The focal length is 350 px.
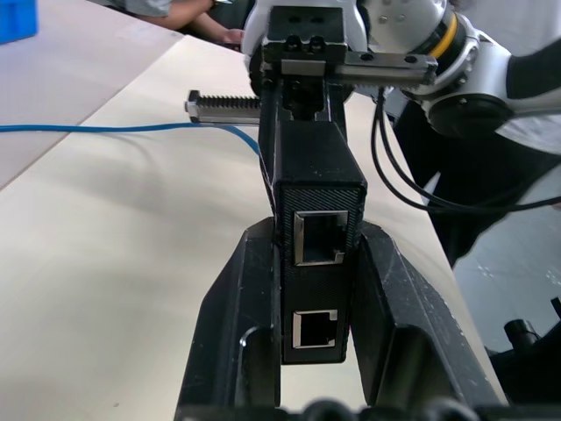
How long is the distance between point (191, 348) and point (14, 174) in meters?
0.277

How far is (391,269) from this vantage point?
0.233 feet

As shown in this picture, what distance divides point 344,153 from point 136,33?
596mm

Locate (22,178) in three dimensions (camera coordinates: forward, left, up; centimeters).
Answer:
(25.9, 19.5, 2.5)

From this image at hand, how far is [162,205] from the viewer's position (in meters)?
0.281

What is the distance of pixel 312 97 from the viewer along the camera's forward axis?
0.480ft

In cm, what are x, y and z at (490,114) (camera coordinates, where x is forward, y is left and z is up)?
(26.9, -16.5, 7.7)

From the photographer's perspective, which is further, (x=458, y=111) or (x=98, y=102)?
(x=98, y=102)

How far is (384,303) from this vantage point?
0.210 feet

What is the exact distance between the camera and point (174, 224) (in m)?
0.271

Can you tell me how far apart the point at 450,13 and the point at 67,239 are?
30.2cm

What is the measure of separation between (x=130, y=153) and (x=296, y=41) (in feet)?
0.770

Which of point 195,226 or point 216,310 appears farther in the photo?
point 195,226

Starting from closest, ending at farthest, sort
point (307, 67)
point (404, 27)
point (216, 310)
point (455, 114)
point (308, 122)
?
point (216, 310)
point (308, 122)
point (307, 67)
point (404, 27)
point (455, 114)

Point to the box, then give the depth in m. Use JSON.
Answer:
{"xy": [16, 19], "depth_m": 0.397}

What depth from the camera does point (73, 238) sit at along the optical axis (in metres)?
0.233

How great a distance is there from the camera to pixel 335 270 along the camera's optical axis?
0.081 m

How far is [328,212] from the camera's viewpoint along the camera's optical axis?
2.99 inches
